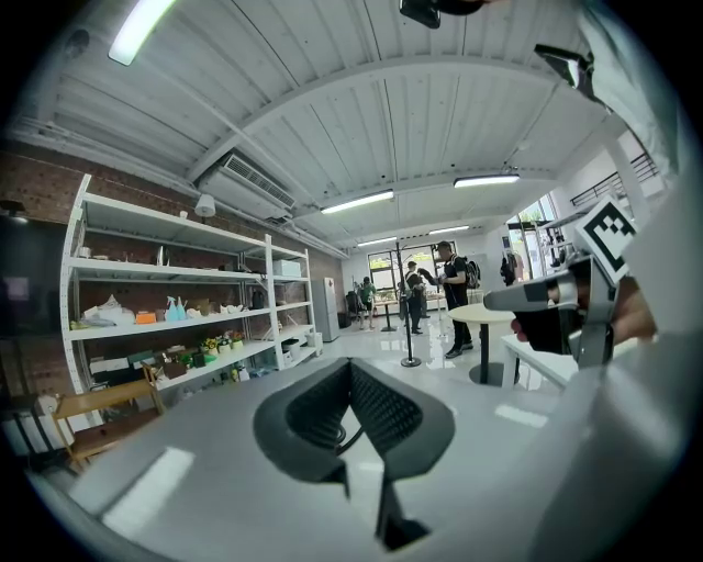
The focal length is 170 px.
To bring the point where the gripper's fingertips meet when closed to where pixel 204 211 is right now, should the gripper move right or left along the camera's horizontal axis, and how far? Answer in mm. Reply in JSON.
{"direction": "left", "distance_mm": 1418}

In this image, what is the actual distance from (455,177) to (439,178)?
27.1 centimetres

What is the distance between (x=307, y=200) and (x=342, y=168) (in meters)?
0.98

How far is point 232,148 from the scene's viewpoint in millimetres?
1318

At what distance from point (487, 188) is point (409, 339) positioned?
11.373 feet

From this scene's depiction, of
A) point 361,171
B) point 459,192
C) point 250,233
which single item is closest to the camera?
point 361,171

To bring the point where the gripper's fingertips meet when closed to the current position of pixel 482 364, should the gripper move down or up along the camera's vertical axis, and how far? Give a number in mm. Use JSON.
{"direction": "down", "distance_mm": 740}

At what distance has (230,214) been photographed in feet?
6.67

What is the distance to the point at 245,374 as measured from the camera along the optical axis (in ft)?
4.83

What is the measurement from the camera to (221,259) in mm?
1844

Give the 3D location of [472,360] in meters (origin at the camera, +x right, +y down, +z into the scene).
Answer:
(1.542, 0.998, 1.723)

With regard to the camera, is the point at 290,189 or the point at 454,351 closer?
the point at 454,351

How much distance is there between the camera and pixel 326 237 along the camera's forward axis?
15.969ft

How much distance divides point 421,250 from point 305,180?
4728mm

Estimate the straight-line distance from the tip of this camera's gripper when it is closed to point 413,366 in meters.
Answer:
2.24

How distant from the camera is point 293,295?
11.064 ft

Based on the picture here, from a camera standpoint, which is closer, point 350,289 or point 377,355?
point 377,355

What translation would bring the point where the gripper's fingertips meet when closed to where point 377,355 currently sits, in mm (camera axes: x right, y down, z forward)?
(409, 1128, 2435)

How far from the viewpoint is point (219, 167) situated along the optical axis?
128.3 centimetres

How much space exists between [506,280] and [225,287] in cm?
751.4

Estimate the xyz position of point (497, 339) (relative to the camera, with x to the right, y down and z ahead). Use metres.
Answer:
(2.347, 0.929, 2.098)

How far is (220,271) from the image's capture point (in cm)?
127.0

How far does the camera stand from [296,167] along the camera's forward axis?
190.0 cm

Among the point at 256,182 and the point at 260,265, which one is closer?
the point at 256,182

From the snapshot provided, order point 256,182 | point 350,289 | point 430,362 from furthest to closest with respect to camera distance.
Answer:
point 350,289, point 430,362, point 256,182

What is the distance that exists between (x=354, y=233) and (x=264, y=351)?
147.12 inches

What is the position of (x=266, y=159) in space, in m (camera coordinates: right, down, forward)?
(-1.054, -1.524, 1.648)
